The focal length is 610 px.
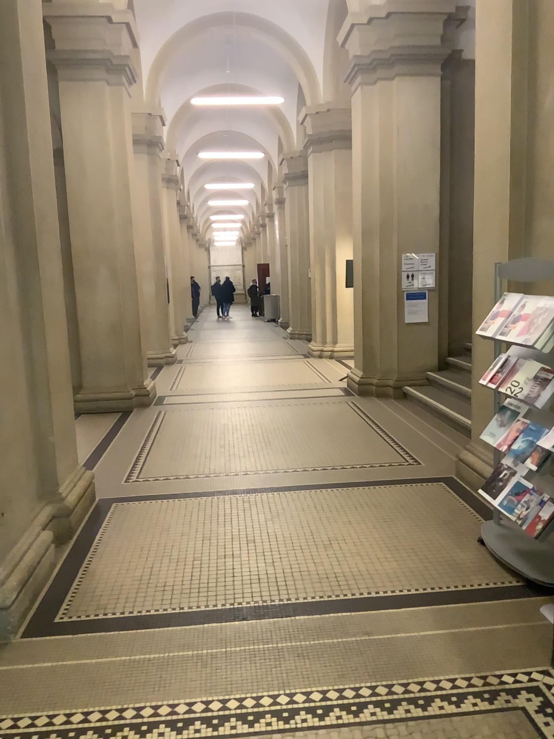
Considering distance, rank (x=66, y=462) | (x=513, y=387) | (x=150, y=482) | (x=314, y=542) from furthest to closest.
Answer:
1. (x=150, y=482)
2. (x=66, y=462)
3. (x=314, y=542)
4. (x=513, y=387)

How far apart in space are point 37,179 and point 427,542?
10.3ft

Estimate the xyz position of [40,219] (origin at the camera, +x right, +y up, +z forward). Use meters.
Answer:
(-1.41, 0.85, 3.66)

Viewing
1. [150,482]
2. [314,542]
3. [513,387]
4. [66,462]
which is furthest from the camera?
[150,482]

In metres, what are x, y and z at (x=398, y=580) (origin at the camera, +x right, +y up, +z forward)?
(0.62, -1.11, 3.11)

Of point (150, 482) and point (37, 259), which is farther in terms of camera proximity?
point (150, 482)

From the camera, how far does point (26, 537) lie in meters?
3.02

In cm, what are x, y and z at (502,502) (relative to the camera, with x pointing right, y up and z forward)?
(122, -76, 330)

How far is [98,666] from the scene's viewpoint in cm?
248

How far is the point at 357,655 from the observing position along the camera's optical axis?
98.4 inches

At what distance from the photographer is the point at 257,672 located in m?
2.41

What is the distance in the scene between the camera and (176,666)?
8.08 feet

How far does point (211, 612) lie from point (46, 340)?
188 centimetres

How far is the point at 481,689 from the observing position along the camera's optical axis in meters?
2.28

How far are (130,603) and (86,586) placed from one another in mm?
318

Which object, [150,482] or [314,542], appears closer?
[314,542]

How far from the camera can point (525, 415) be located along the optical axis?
3.09 m

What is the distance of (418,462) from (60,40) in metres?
4.03

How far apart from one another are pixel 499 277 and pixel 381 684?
8.61 ft

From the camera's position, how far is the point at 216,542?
3.63 m

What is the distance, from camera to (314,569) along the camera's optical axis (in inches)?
129

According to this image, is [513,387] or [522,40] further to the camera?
[522,40]

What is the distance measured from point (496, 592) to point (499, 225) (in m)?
2.34
